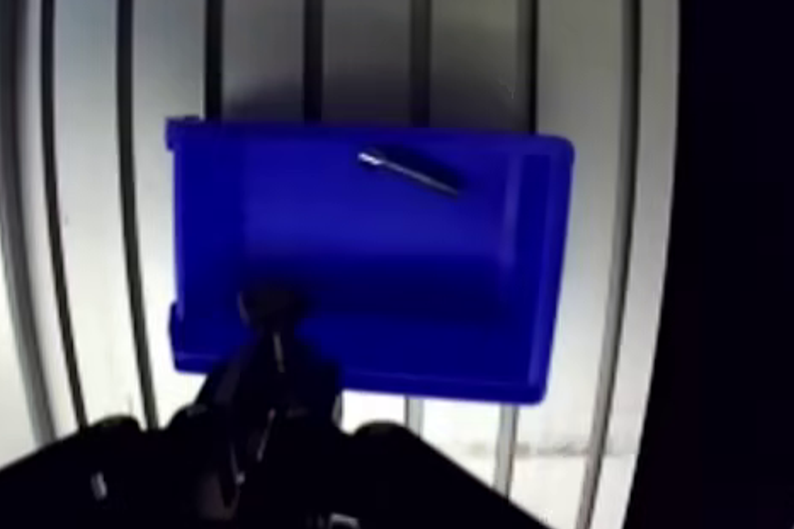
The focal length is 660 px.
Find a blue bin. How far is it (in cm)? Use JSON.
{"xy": [424, 267], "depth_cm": 31.2}
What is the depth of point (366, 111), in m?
0.296
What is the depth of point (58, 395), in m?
0.355
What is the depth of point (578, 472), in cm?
34.1
